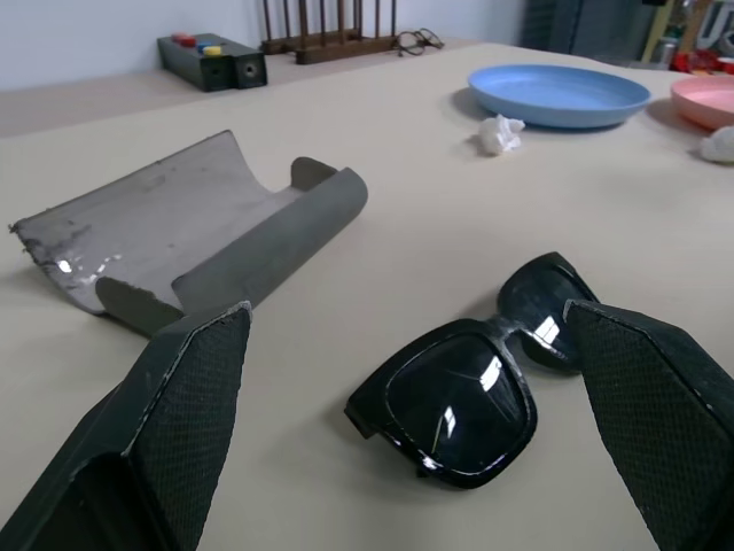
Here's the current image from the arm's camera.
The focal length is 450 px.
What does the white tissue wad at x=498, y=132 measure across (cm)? 3.2
